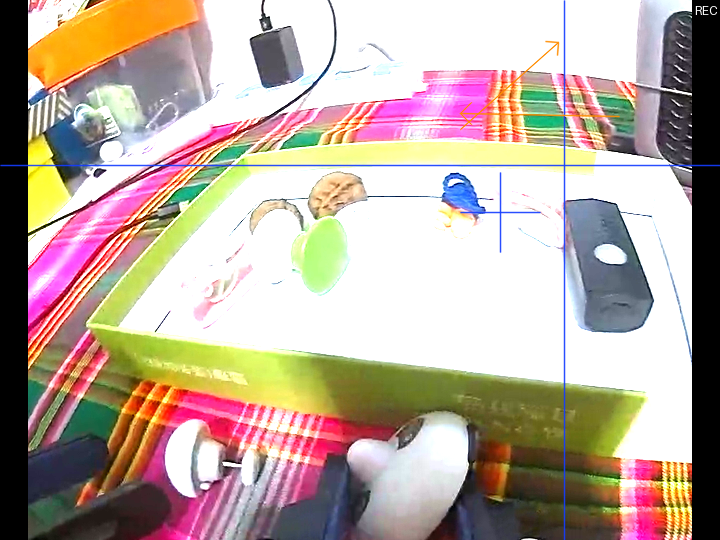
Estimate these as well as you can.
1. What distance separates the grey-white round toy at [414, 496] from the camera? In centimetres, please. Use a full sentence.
The distance between the camera and the grey-white round toy at [414, 496] comes out to 9.1 cm.
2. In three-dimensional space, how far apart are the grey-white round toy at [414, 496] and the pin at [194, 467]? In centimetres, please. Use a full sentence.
The segment joining the grey-white round toy at [414, 496] and the pin at [194, 467] has a length of 7.3 cm.
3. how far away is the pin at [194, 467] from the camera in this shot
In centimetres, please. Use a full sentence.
The distance from the camera to the pin at [194, 467] is 12.2 cm.
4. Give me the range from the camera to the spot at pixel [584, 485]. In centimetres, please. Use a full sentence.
The camera sees the spot at pixel [584, 485] at a depth of 10.6 cm.
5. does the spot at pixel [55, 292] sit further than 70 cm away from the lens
no
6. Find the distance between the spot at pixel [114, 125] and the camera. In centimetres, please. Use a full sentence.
Seen from the camera, the spot at pixel [114, 125] lies at a depth of 51.0 cm.
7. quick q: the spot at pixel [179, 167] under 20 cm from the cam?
no
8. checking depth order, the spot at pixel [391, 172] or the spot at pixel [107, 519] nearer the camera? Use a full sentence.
Between the spot at pixel [391, 172] and the spot at pixel [107, 519], the one closer to the camera is the spot at pixel [107, 519].
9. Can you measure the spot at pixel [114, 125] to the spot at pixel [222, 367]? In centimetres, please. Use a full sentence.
The spot at pixel [114, 125] and the spot at pixel [222, 367] are 52.3 cm apart.
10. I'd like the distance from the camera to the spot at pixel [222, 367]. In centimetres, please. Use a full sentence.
Seen from the camera, the spot at pixel [222, 367] lies at a depth of 14.3 cm.
